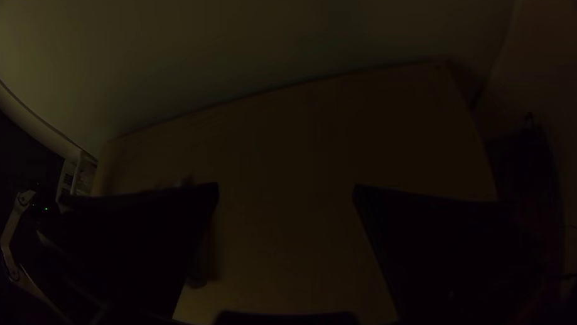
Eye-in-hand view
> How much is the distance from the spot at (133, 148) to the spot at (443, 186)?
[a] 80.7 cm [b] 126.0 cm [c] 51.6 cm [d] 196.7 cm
[a]
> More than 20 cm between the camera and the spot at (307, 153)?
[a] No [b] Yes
[b]
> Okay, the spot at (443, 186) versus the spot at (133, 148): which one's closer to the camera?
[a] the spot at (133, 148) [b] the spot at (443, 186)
[b]
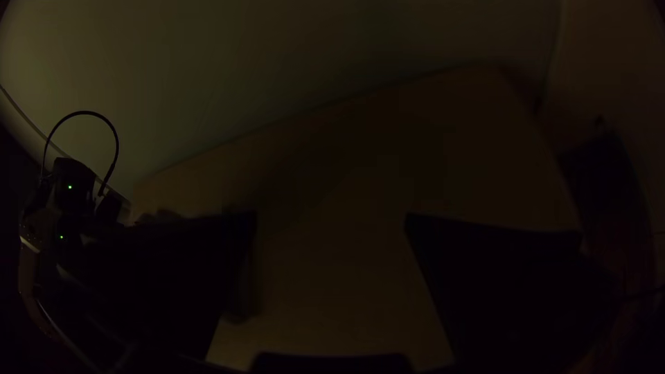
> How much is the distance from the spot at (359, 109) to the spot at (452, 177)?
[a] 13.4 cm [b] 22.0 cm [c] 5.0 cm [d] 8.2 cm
[b]
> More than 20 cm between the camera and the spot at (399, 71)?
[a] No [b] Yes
[b]
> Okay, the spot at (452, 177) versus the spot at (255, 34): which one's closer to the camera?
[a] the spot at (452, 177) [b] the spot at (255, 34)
[a]
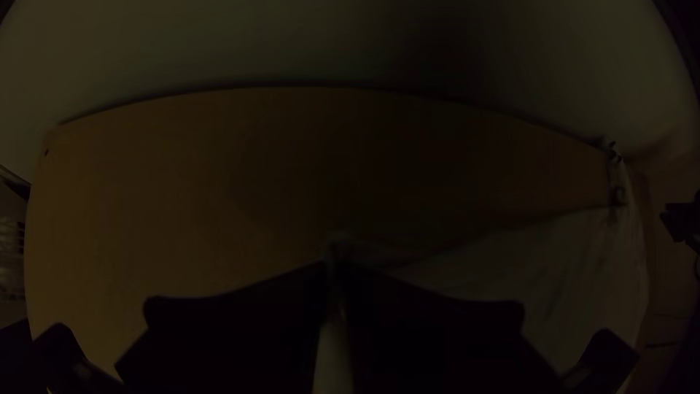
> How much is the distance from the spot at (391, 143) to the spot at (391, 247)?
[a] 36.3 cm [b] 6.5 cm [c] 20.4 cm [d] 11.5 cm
[b]
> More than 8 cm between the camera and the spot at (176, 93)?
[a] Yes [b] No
[a]
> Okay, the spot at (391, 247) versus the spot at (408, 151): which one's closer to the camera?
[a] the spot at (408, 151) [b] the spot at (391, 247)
[b]
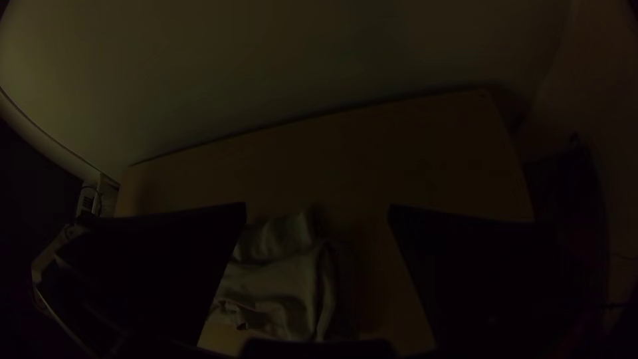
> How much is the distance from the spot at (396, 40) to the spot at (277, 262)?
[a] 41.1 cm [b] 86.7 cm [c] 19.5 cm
[a]
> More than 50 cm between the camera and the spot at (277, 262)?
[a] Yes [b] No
[b]
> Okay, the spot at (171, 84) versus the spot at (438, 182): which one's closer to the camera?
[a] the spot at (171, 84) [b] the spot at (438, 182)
[b]
